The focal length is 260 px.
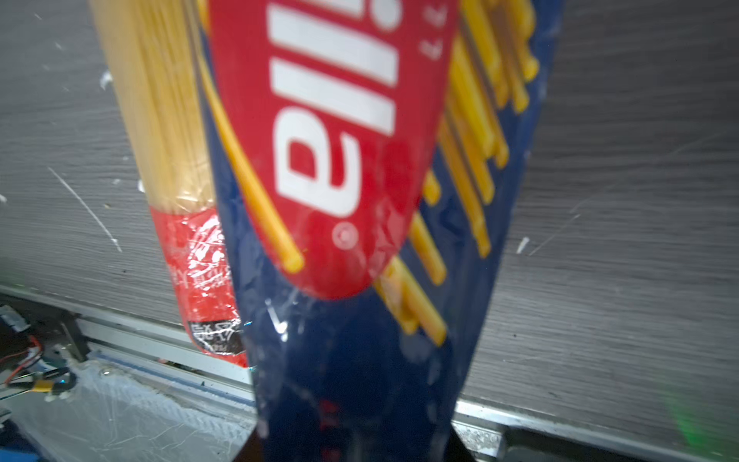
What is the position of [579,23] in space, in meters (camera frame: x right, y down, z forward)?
(0.075, -0.066, 0.088)

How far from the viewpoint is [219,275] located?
14.3cm

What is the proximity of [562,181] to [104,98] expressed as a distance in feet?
0.827

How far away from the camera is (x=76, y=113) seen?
0.562ft

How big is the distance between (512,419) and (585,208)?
12.4 cm

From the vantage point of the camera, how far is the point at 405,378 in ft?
0.175

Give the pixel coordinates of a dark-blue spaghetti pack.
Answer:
(339, 360)

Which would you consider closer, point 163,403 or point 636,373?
point 636,373

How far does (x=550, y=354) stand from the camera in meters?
0.134

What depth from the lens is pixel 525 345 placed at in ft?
0.446

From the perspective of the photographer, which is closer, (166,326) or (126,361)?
(166,326)

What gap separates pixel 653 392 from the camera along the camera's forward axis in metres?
0.125

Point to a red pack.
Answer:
(200, 255)

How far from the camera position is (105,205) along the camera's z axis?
0.196m

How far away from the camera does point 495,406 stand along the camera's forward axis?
0.513 ft

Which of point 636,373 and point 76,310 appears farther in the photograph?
point 76,310

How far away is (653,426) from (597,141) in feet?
0.463

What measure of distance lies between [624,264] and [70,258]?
40.5 cm

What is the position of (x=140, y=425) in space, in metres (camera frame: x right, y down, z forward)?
(-0.272, 0.224, 0.322)
